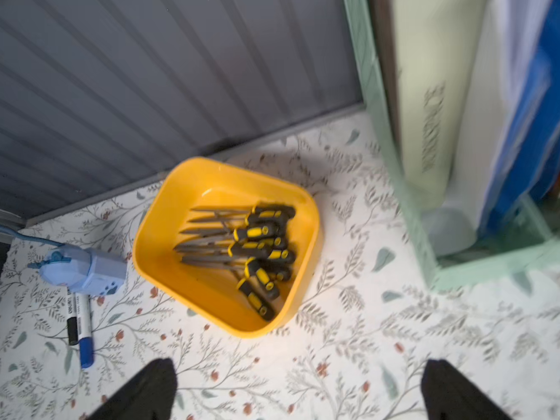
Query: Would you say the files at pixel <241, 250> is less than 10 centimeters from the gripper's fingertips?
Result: no
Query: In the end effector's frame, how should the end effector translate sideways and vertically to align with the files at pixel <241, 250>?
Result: left by 8.0 centimeters, down by 11.5 centimeters
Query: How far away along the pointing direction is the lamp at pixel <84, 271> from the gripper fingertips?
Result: 26.2 centimeters
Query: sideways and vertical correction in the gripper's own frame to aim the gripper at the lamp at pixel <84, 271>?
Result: left by 31.4 centimeters, down by 16.4 centimeters
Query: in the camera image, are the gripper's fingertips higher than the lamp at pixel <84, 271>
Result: no
